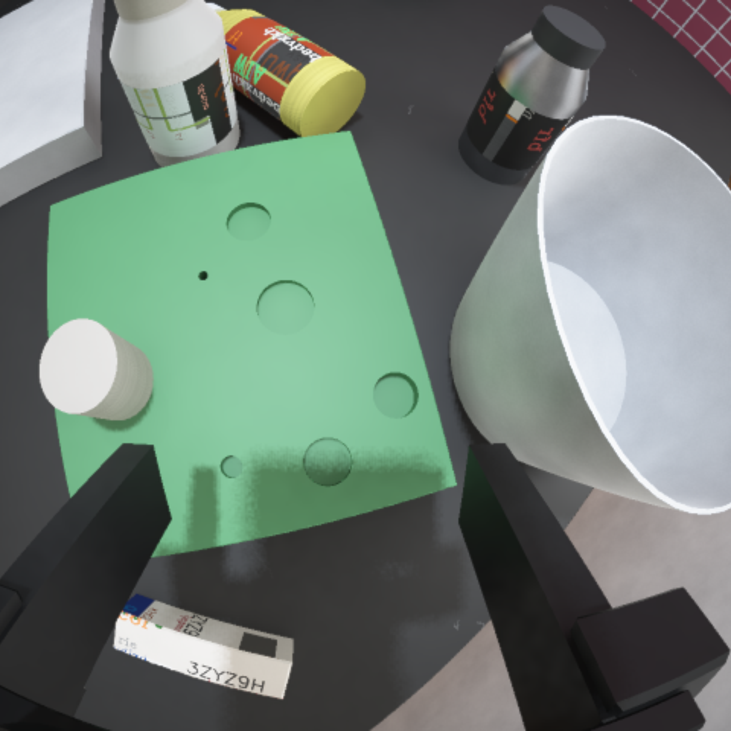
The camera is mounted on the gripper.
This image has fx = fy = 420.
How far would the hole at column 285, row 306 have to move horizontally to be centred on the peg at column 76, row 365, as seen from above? approx. 74 millimetres
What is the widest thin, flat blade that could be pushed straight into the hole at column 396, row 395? approx. 18 millimetres
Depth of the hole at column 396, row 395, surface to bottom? approx. 7 millimetres
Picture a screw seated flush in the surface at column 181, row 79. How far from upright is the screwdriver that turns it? approx. 89 deg
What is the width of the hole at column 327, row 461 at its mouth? approx. 18 millimetres
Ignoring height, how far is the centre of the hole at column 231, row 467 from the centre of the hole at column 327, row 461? approx. 36 millimetres
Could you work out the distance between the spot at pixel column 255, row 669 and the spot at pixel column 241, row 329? approx. 134 millimetres
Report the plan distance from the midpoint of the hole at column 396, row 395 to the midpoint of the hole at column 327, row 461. approx. 36 millimetres
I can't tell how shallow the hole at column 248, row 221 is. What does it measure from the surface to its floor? approx. 4 millimetres
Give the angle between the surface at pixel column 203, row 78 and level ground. approx. 90 deg
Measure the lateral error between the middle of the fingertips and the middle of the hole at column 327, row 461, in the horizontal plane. approx. 8 millimetres
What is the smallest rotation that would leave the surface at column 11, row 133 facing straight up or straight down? approx. 0 deg
